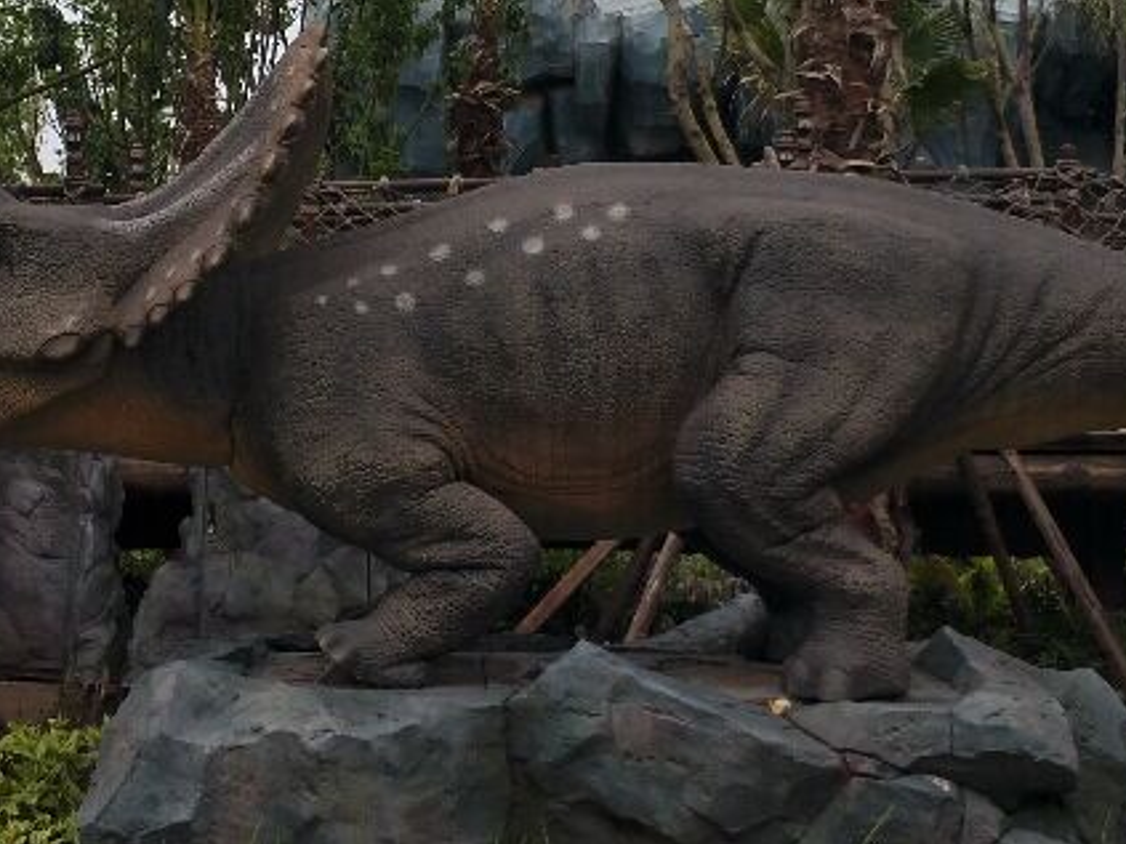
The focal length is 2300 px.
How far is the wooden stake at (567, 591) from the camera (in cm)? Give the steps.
Edges: (613, 539), (522, 635)
True span ≈ 36.0 cm
Span in the image = √((613 - 522)² + (635 - 539)²) = 132 px
Depth = focal length × true span / span in the image = 2300 × 36.0 / 132 = 627.3 cm
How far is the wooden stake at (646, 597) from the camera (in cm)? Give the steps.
Edges: (675, 533), (630, 647)
True span ≈ 33.6 cm
Span in the image = √((675 - 630)² + (647 - 533)²) = 123 px
Depth = focal length × true span / span in the image = 2300 × 33.6 / 123 = 628.3 cm
